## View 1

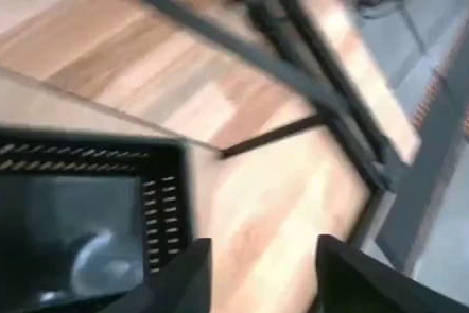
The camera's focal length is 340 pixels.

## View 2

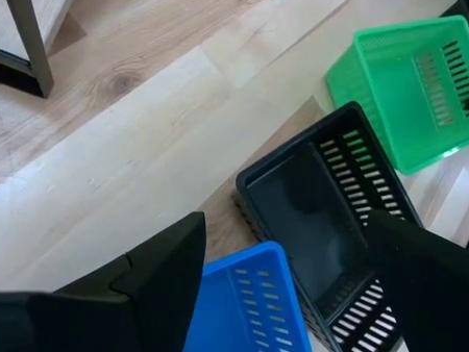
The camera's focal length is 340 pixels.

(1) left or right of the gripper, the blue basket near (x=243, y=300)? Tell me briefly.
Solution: Left, I think.
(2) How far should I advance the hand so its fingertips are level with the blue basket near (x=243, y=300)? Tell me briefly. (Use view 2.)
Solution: Roughly 86 mm ahead of the tips.
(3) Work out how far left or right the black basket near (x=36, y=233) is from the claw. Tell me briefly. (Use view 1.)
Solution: 159 mm to the left, more or less.
